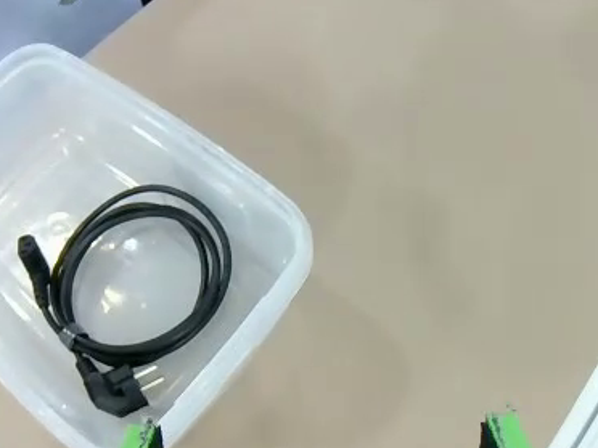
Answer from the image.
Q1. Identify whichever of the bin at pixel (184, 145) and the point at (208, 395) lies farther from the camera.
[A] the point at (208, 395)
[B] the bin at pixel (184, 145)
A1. [B]

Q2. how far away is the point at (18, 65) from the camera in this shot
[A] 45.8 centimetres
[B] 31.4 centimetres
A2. [A]

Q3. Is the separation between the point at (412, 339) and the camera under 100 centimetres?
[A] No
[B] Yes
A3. [B]

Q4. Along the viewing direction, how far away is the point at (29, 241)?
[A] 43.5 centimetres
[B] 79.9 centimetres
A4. [A]

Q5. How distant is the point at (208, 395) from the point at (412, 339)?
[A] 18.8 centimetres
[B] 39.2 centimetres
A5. [A]

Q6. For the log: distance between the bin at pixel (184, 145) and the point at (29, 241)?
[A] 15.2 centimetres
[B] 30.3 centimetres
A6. [A]

